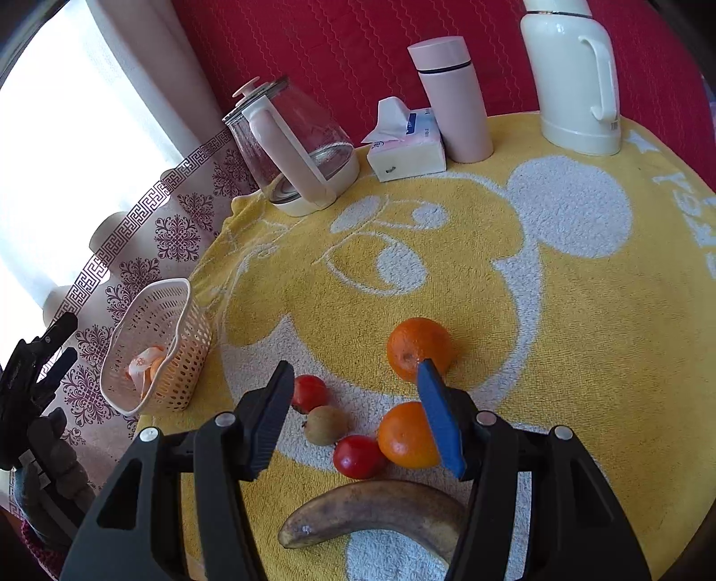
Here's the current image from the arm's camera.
- please estimate depth for pixel 336,256
Report lengths in millimetres. No need to be exact.
- 267 millimeters
- How distant is pixel 394,230 from pixel 292,310 (millimetres)? No need to be exact.
- 123 millimeters
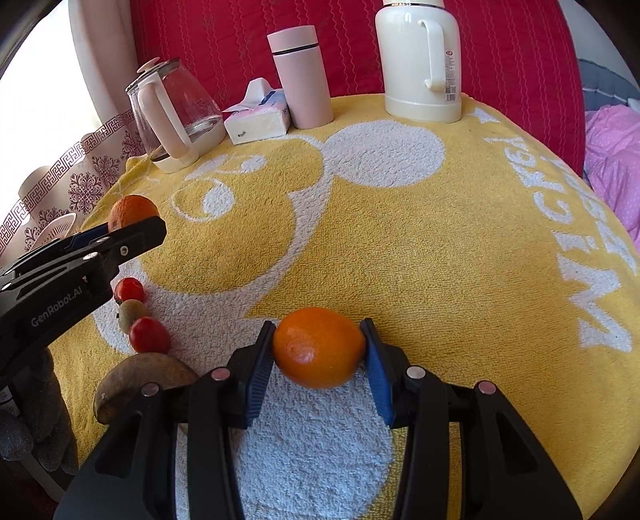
- please estimate depth for pixel 322,127
Report lengths in millimetres. No need to be exact.
- 312 millimeters
- How distant is pixel 442,245 from pixel 326,110 (millimetres)? No need to be exact.
- 272 millimeters
